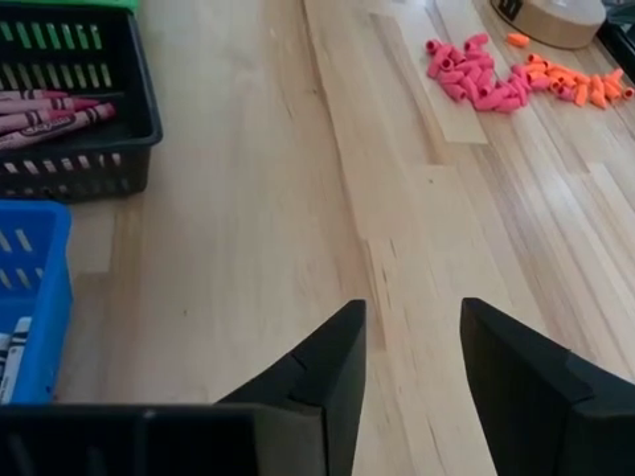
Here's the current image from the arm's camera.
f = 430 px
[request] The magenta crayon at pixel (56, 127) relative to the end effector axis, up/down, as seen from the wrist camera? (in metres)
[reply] up: 0.030
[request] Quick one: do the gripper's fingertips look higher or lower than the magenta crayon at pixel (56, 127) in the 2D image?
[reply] lower
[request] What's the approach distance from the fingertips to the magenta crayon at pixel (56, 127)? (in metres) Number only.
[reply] 0.156
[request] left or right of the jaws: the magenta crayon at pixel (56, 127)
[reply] left
